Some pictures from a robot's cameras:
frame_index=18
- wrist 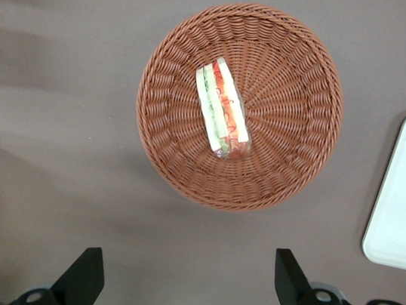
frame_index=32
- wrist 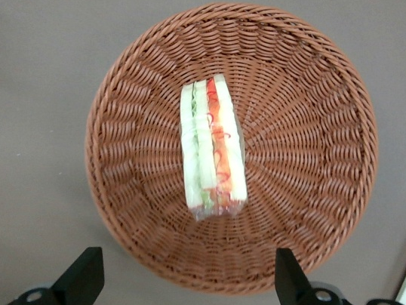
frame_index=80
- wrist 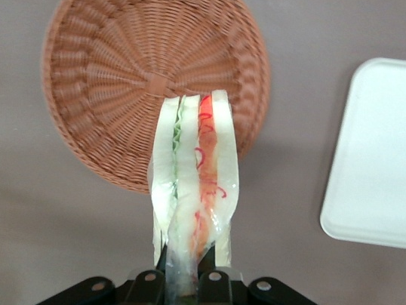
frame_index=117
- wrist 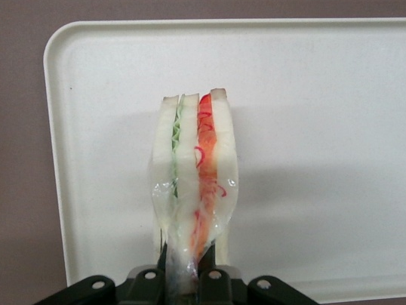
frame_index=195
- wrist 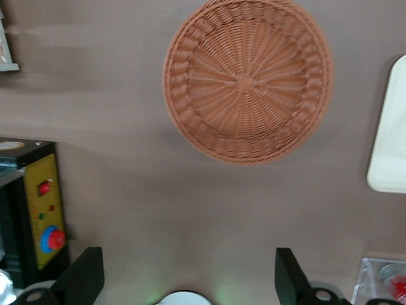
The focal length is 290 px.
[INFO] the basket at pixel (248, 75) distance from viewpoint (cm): 54.4
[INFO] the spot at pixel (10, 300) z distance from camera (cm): 61.7
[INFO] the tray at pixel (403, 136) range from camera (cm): 55.0
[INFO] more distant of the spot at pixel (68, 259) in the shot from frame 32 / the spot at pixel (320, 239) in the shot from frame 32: spot at pixel (68, 259) in the shot from frame 32
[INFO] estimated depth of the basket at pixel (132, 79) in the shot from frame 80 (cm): 41.8
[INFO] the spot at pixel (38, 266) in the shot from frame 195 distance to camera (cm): 61.2
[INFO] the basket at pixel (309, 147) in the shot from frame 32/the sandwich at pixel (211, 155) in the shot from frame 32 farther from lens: basket
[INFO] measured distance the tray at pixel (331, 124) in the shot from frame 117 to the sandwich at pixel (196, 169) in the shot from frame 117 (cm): 17.2
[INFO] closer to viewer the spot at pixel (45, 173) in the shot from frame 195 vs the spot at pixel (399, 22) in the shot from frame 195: spot at pixel (399, 22) in the shot from frame 195
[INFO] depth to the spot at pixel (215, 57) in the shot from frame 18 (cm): 44.5
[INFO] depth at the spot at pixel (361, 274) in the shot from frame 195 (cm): 64.9
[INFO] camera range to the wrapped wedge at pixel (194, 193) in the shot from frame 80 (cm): 15.3
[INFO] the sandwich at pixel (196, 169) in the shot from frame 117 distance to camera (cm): 15.8
